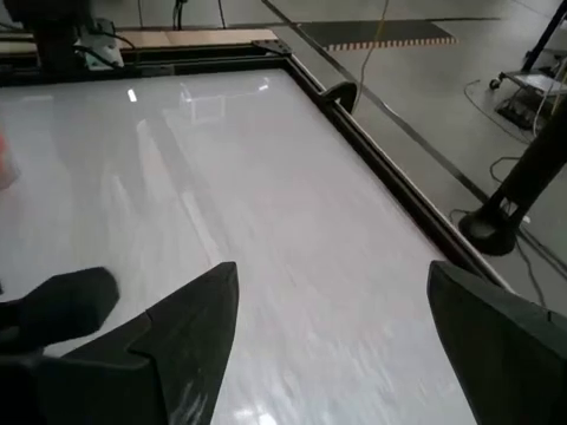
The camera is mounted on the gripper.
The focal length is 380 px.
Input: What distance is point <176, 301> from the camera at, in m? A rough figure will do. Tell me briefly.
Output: Measured from the camera, point <176, 301> is 0.08 metres away.
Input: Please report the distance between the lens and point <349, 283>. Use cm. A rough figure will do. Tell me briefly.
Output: Point <349, 283> appears at a camera distance of 40 centimetres.
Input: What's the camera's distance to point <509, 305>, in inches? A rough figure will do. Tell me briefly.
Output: The distance from the camera to point <509, 305> is 3 inches.
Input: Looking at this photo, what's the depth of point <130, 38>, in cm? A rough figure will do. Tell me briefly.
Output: Point <130, 38> is at a depth of 70 centimetres.
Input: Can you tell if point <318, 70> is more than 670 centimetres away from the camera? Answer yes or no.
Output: No
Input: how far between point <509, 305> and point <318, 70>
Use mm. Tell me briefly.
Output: Straight-line distance, point <509, 305> to point <318, 70>: 2815 millimetres.
